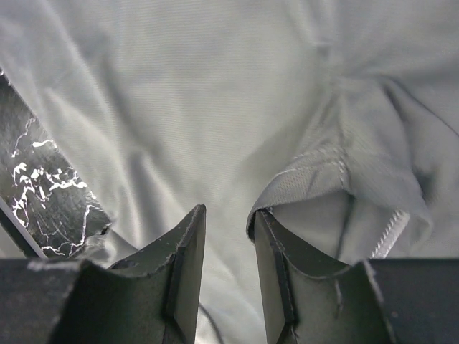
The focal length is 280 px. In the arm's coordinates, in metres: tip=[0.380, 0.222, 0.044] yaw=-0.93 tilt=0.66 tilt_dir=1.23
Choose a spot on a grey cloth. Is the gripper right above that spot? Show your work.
Grey cloth: at (310, 110)
Spot straight below the gripper: (251, 189)
Gap right in the image ≈ 0.033 m
Gap up in the image ≈ 0.050 m
Image right, in the arm's axes = (cos(yaw), sin(yaw)) = (cos(-0.93), sin(-0.93)) = (0.598, -0.802)
Image up, in the arm's axes = (-sin(yaw), cos(yaw)) = (0.802, 0.598)
Move = gap right × image right + gap up × image up = 0.033 × (0.598, -0.802) + 0.050 × (0.802, 0.598) = (0.060, 0.003) m
New position = tip + move = (0.380, 0.222) + (0.060, 0.003) = (0.440, 0.225) m
Length of the move = √(0.060² + 0.003²) = 0.060 m
Lined up (within 0.02 m)? 0.060 ≥ 0.02, so no
